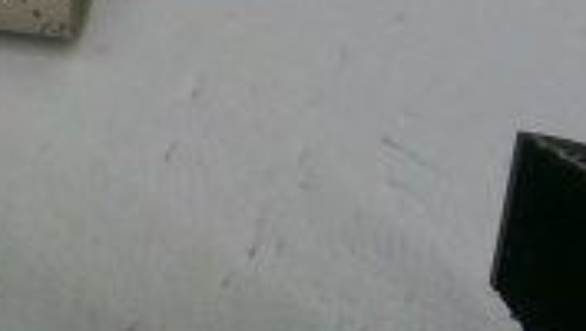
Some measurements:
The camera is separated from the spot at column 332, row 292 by 13.4 cm.
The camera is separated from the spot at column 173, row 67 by 16.3 cm.
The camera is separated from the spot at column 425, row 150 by 16.2 cm.
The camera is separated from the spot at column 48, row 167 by 13.8 cm.
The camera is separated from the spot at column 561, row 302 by 9.6 cm.
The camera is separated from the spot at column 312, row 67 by 17.2 cm.
